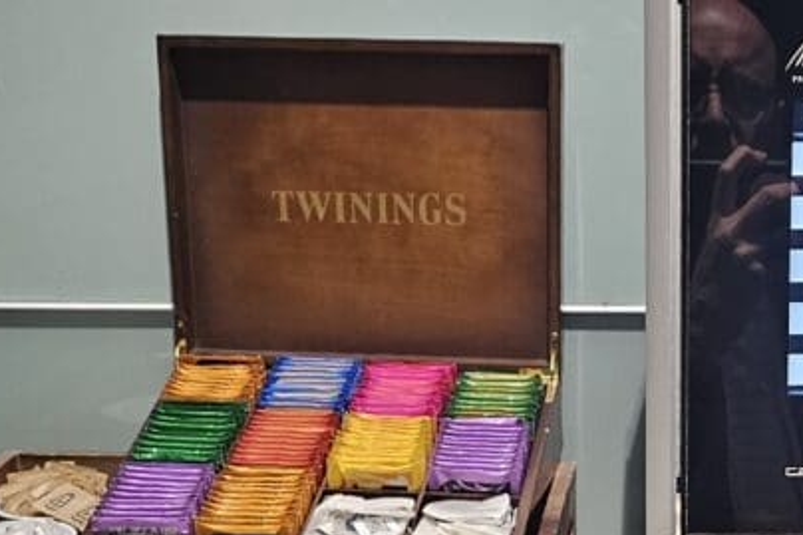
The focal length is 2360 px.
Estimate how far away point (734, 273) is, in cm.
106.5
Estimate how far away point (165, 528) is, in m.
1.36
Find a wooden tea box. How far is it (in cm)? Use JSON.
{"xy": [366, 275], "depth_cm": 155.6}
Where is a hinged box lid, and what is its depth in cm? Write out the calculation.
Location: (364, 195)
Edges: (167, 172), (555, 221)
Apparent size = √((555 - 167)² + (221 - 172)²) = 391 px
True size ≈ 25.4 cm
Distance from the camera = focal length × true size / apparent size = 2360 × 25.4 / 391 = 153.3 cm
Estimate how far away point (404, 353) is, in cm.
157.7
